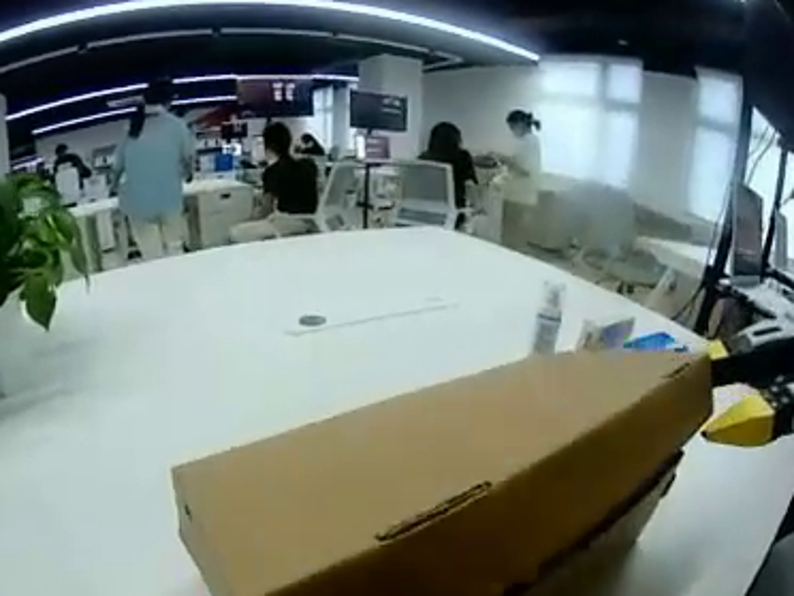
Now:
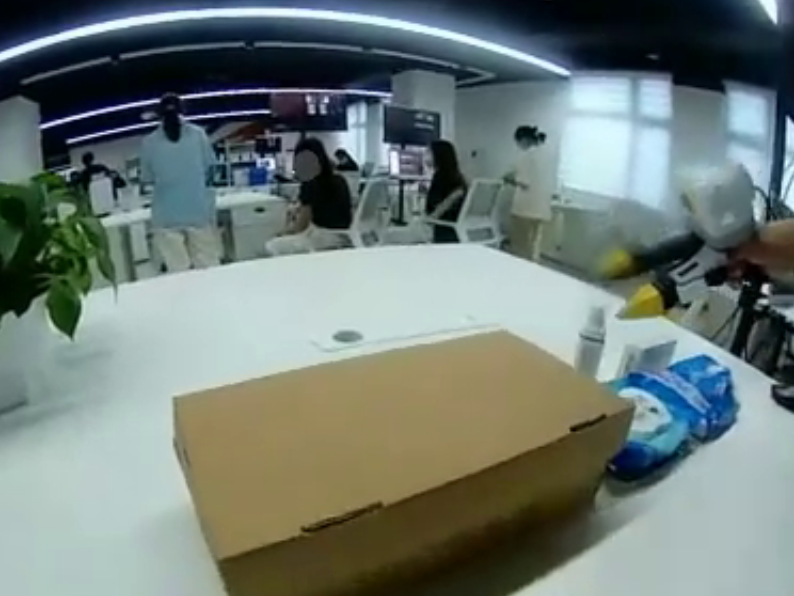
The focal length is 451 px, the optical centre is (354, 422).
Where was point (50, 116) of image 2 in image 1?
[16, 107]
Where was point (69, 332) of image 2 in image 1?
[44, 323]
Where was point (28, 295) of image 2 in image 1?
[4, 290]
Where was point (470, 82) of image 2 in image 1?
[438, 66]
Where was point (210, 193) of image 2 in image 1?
[180, 182]
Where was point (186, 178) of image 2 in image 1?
[159, 169]
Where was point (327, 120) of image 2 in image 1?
[293, 106]
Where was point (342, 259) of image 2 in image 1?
[309, 245]
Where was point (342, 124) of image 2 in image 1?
[308, 109]
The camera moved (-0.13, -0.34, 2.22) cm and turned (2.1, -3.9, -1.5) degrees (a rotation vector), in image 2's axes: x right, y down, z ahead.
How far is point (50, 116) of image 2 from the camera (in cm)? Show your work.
In image 1: (16, 107)
Lens distortion: too large to triangulate
Depth ~ 390.7 cm
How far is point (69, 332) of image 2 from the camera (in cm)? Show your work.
In image 1: (44, 323)
Lens distortion: too large to triangulate
Depth ~ 42.8 cm
